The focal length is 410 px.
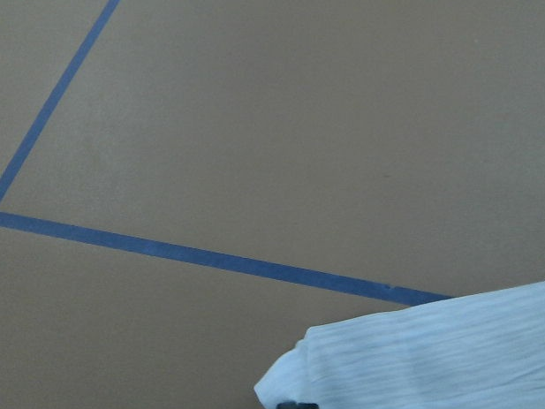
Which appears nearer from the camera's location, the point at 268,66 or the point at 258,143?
the point at 258,143

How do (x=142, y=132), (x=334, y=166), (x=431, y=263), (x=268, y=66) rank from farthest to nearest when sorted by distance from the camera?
(x=268, y=66), (x=142, y=132), (x=334, y=166), (x=431, y=263)

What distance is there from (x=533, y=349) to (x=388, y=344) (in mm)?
79

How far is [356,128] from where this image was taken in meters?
0.31

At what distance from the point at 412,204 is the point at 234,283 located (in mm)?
129

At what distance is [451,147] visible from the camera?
29.7cm

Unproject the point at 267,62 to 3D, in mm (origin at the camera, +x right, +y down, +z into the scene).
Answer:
(-4, -119, 345)

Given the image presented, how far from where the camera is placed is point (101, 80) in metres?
0.34

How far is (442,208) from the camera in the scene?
275 mm

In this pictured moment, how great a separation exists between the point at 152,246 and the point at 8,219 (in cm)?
10.7

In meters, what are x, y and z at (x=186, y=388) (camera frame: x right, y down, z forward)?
(-0.048, 0.103, 0.229)

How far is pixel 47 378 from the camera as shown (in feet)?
0.77

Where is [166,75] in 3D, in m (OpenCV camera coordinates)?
(-0.088, -0.107, 0.342)

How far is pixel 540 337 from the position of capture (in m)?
0.23

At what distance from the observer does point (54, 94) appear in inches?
13.26

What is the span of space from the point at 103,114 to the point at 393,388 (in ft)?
0.92

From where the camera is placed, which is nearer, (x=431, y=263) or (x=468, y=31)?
(x=431, y=263)

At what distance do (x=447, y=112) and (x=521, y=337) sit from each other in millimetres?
166

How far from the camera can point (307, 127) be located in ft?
1.02

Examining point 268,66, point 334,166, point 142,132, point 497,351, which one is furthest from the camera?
point 268,66

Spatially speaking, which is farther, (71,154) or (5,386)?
(71,154)

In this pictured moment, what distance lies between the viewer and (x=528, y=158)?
29.1cm

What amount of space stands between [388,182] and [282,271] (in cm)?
9.8
